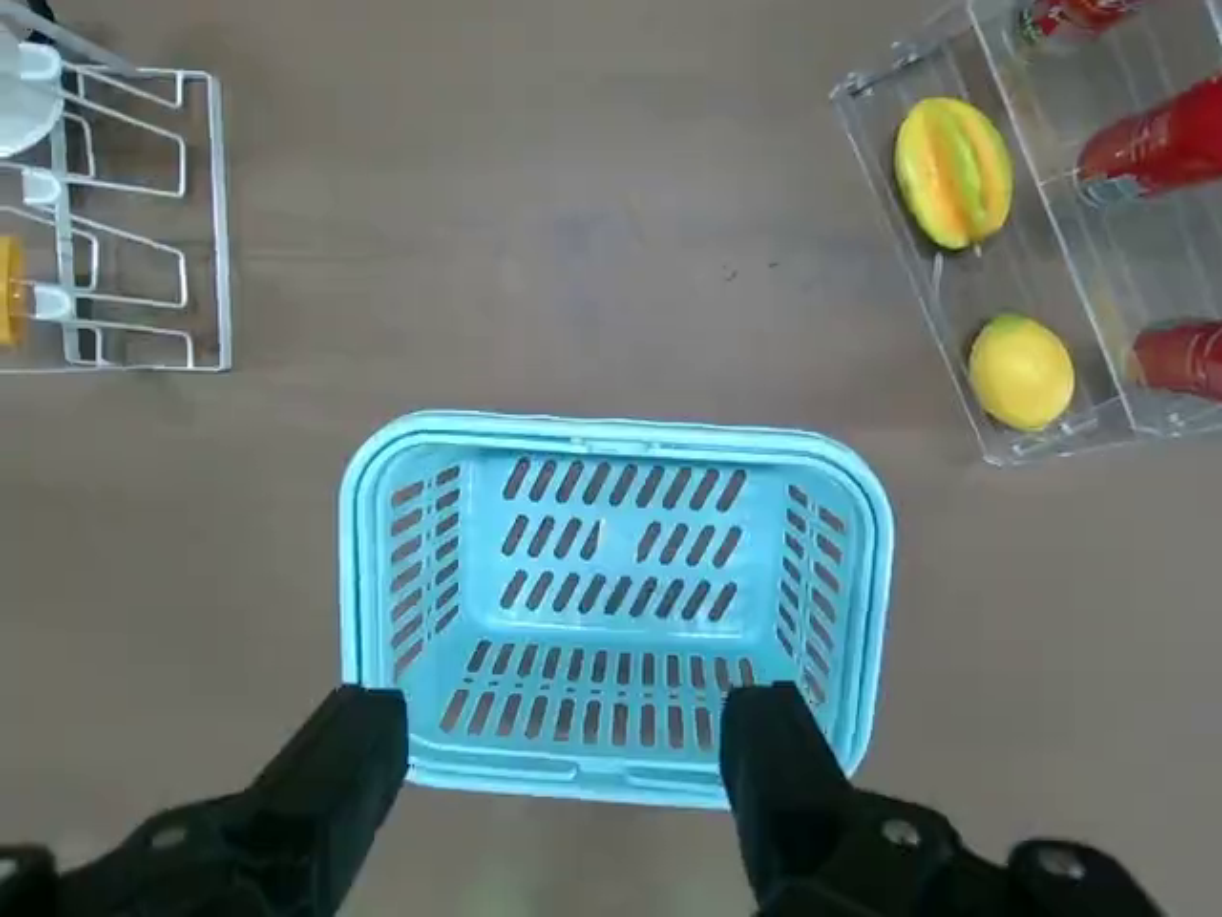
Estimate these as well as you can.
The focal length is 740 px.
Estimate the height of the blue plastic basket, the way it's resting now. 18.1cm
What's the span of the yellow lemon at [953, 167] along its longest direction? 10.3cm
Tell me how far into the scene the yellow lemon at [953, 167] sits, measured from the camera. 49.6cm
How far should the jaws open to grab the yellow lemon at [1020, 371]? 8.0cm
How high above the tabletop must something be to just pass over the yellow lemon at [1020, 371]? 6.1cm
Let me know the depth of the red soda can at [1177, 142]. 38.6cm
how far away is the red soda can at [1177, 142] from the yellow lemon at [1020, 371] 16.7cm
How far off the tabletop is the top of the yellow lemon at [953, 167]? 6.7cm
